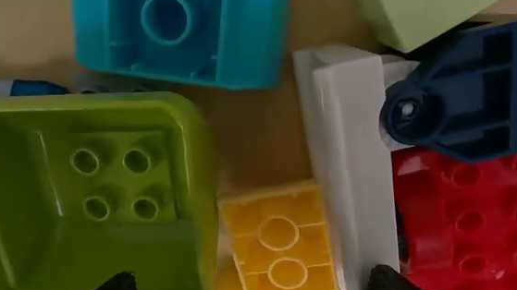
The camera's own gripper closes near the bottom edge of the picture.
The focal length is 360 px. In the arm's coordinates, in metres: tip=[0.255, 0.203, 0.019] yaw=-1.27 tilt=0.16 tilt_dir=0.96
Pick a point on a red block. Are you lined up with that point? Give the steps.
Red block: at (469, 214)
Going straight down, the gripper lands at: (258, 247)
Gap right in the picture ≈ 0.063 m
Gap up in the picture ≈ 0.013 m
Picture right, in the arm's axes = (cos(yaw), sin(yaw)) = (cos(-1.27), sin(-1.27)) = (0.296, -0.955)
Picture up, in the arm's axes = (-sin(yaw), cos(yaw)) = (0.955, 0.296)
Move = gap right × picture right + gap up × picture up = 0.063 × (0.296, -0.955) + 0.013 × (0.955, 0.296) = (0.031, -0.056) m
Goal = tip + move = (0.255, 0.203) + (0.031, -0.056) = (0.286, 0.147) m
Distance to move = √(0.031² + (-0.056)²) = 0.064 m
Lined up (within 0.02 m)? 0.064 ≥ 0.02, so no
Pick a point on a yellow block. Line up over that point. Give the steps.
Yellow block: at (277, 228)
Going straight down, the gripper lands at: (258, 247)
Gap right in the picture ≈ 0.006 m
Gap up in the picture ≈ 0.007 m
Picture right, in the arm's axes = (cos(yaw), sin(yaw)) = (cos(-1.27), sin(-1.27)) = (0.296, -0.955)
Picture up, in the arm's axes = (-sin(yaw), cos(yaw)) = (0.955, 0.296)
Move = gap right × picture right + gap up × picture up = 0.006 × (0.296, -0.955) + 0.007 × (0.955, 0.296) = (0.008, -0.004) m
Goal = tip + move = (0.255, 0.203) + (0.008, -0.004) = (0.263, 0.199) m
Distance to move = √(0.008² + (-0.004)²) = 0.009 m
Lined up before moving (within 0.02 m)? 0.009 < 0.02, so yes
